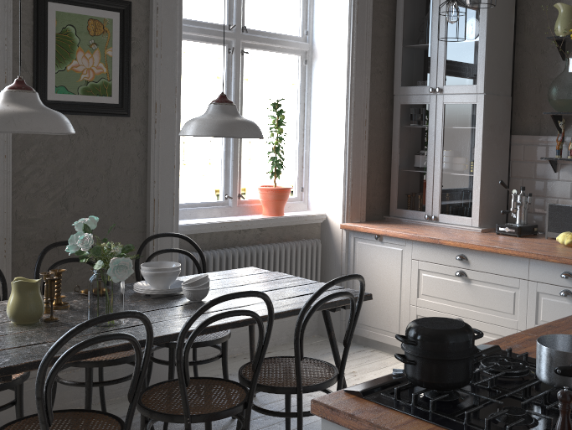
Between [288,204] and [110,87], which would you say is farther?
[288,204]

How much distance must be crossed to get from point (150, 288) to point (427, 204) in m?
2.41

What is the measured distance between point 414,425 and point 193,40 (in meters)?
3.63

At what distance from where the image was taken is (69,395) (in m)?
4.05

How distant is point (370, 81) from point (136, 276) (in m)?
2.32

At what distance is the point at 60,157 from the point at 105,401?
1337 millimetres

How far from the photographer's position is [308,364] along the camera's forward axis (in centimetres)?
341

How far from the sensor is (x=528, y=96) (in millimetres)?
5013

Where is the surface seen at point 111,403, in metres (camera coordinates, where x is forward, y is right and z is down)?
(4.15, -0.93, 1.01)

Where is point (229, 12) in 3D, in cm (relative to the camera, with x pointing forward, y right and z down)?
(494, -38, -134)

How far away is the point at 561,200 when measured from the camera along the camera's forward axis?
15.8 feet

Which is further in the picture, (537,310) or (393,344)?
(393,344)

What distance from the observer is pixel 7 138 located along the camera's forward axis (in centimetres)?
368

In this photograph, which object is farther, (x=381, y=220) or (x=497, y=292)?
(x=381, y=220)

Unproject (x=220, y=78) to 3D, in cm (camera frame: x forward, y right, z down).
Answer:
(927, -81, -170)

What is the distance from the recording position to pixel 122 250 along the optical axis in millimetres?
2956

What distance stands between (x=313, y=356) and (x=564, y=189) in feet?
6.60

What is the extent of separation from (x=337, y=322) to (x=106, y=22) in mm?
2604

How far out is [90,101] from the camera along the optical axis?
13.0 ft

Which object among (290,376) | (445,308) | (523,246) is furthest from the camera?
(445,308)

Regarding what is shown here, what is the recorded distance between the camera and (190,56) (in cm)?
896

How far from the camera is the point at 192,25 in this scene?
4.74 m

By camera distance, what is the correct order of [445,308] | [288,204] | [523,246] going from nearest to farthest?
[523,246] → [445,308] → [288,204]
